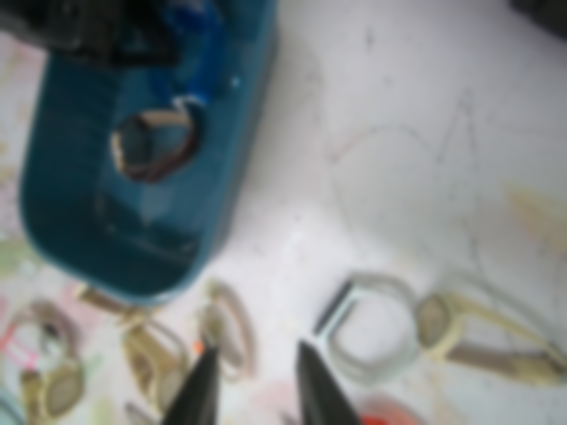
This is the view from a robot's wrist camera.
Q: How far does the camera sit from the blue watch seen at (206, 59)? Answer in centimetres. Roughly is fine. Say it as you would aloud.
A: Twenty centimetres.
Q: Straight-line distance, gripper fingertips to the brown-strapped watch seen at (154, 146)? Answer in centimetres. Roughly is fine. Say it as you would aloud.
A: Twenty centimetres.
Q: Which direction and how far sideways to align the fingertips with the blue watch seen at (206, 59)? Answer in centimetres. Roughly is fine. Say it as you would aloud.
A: Left: four centimetres.
